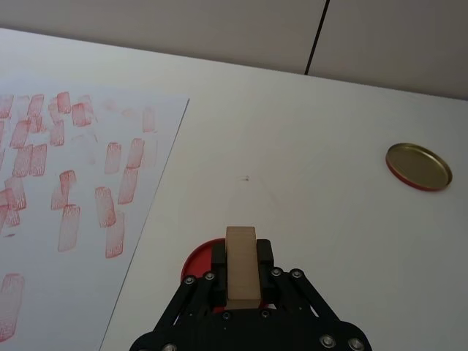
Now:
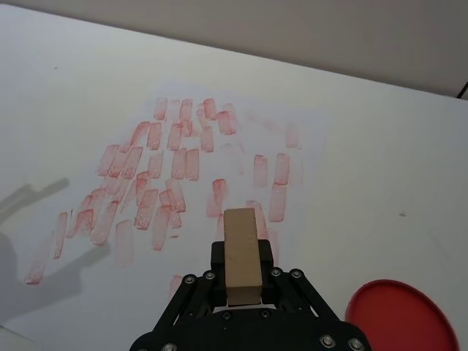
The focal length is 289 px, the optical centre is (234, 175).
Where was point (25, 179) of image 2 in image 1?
out of view
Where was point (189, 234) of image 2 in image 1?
[28, 230]
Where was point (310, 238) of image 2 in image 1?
[158, 213]
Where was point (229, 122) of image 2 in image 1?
[84, 114]
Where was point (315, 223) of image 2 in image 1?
[164, 199]
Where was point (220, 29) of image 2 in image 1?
[77, 21]
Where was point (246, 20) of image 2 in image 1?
[101, 10]
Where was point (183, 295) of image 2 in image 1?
on the gripper
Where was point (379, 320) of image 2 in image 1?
hidden
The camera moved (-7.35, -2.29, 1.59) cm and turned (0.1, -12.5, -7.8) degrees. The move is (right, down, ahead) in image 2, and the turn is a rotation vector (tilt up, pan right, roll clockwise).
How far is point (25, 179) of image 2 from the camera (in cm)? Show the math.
In image 1: out of view, so can't triangulate
Depth ≈ 26.3 cm
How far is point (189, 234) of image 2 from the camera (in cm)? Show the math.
In image 1: (28, 230)
Lens distortion: small
Corrected for the turn = (28, 230) rotated by (-0.1, 12.5, 7.8) degrees = (107, 203)
Shift in x = 107 − 189 = -82 px
Pixels from centre = 107 − 234 = -127 px
Depth = (focal length × move right − pixels from centre × move ahead) ÷ shift = (289 × (-7.35) − (-127) × 1.59) ÷ (-82) = (-2124.15 − (-201.93)) ÷ (-82) = -1922.22 ÷ (-82) = 23.4 cm
